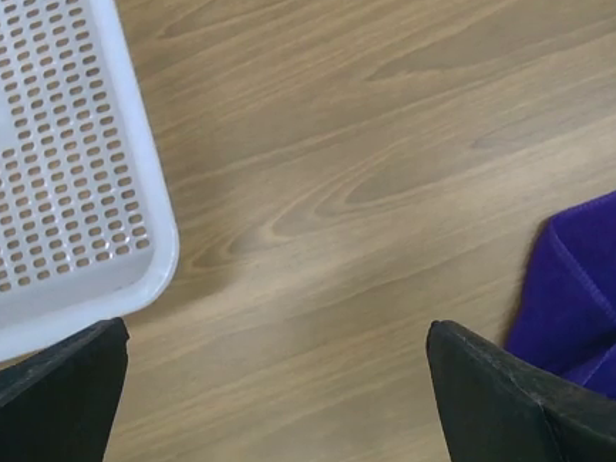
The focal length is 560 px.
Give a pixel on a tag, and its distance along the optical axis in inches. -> can't see any tag
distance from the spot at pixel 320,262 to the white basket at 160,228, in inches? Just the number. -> 5.3
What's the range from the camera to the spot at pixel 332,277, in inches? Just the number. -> 15.7
